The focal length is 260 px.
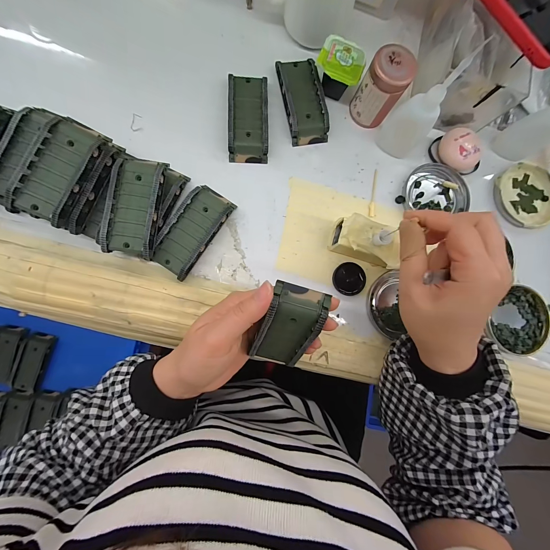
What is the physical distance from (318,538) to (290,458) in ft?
0.171

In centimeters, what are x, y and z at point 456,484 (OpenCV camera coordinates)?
(16.8, 19.5, 24.4)

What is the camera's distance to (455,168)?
1.026 ft

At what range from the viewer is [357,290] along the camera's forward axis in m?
0.286

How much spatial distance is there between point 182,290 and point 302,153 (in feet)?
0.668

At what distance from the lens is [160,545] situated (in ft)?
0.445

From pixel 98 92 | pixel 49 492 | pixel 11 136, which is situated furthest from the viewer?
pixel 98 92

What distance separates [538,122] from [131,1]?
48.2 centimetres

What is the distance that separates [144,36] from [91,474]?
45.8 centimetres

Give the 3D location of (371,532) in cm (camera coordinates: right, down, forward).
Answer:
(6.4, 17.1, 17.5)

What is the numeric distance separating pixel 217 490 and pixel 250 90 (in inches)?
14.50

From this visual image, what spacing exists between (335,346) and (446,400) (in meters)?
0.105

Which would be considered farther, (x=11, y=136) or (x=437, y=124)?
(x=437, y=124)

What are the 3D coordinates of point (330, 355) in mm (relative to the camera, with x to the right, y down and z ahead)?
(59, 86, 282)

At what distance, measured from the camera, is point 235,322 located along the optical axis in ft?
0.604

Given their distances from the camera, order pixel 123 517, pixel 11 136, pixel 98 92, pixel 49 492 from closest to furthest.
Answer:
pixel 123 517 < pixel 49 492 < pixel 11 136 < pixel 98 92

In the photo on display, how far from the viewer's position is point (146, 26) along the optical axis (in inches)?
11.96

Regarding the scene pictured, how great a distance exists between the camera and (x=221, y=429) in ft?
0.718

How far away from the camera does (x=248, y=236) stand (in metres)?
0.288

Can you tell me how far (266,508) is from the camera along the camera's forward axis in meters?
0.172

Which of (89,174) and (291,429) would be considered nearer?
(89,174)

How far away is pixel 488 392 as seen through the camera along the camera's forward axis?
0.209m

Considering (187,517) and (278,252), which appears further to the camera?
(278,252)
